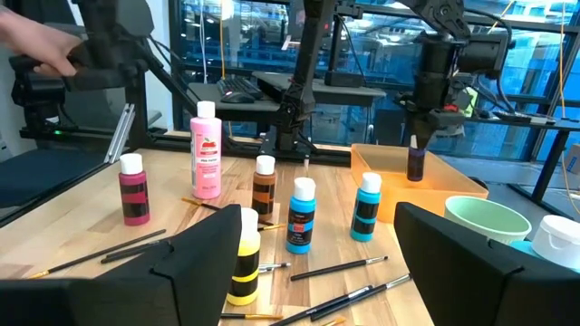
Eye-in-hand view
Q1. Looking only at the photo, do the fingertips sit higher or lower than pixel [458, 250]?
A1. higher

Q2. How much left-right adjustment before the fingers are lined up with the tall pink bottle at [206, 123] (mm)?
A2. left: 153 mm

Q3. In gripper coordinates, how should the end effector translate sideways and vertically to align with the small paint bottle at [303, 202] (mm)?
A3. left: 1 mm, down: 118 mm

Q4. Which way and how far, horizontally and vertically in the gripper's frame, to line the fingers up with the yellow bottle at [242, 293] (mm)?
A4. left: 65 mm, down: 174 mm

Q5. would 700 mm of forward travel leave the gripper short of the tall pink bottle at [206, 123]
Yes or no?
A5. no

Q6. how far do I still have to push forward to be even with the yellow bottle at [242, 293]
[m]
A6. 0.135 m

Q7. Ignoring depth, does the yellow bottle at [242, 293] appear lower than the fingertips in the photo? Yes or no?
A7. yes

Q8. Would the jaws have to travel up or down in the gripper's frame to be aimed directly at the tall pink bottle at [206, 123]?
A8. down

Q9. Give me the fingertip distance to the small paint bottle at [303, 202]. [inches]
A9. 10.1 in

